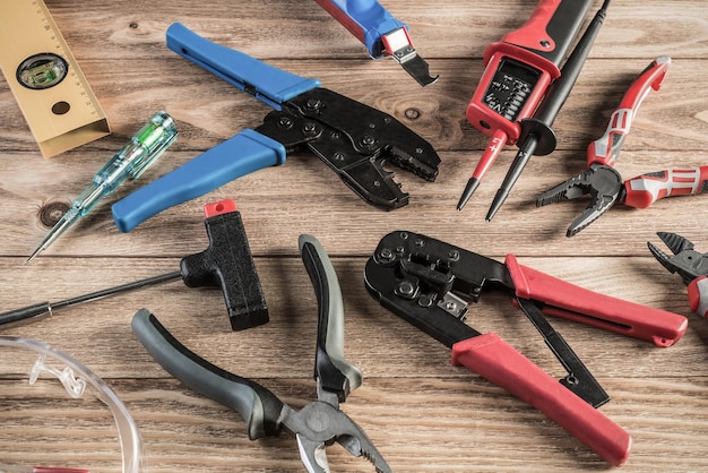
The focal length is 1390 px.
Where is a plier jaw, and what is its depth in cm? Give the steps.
Location: (592, 187)
Edge pixels: (536, 206), (621, 180)
Apparent size = sqrt((621 - 536)^2 + (206 - 180)^2) = 89 px
Actual size ≈ 5.9 cm
Distance from the camera = focal length * actual size / apparent size = 1390 * 5.9 / 89 = 92.1 cm
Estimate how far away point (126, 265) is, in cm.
89.8
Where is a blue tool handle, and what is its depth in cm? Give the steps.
Location: (199, 177)
Edge pixels: (113, 217), (278, 143)
Apparent size = sqrt((278 - 113)^2 + (217 - 143)^2) = 181 px
Actual size ≈ 12.0 cm
Distance from the camera = focal length * actual size / apparent size = 1390 * 12.0 / 181 = 92.2 cm
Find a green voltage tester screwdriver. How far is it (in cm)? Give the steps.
Location: (118, 172)
Edge pixels: (27, 259), (172, 119)
Apparent size = sqrt((172 - 27)^2 + (259 - 119)^2) = 202 px
Actual size ≈ 13.5 cm
Distance from the camera = focal length * actual size / apparent size = 1390 * 13.5 / 202 = 92.9 cm
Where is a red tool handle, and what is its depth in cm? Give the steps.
Location: (595, 307)
Edge pixels: (511, 277), (681, 336)
Apparent size = sqrt((681 - 511)^2 + (336 - 277)^2) = 180 px
Actual size ≈ 11.0 cm
Distance from the camera = focal length * actual size / apparent size = 1390 * 11.0 / 180 = 84.9 cm
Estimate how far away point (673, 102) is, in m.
0.997
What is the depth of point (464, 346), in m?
0.834
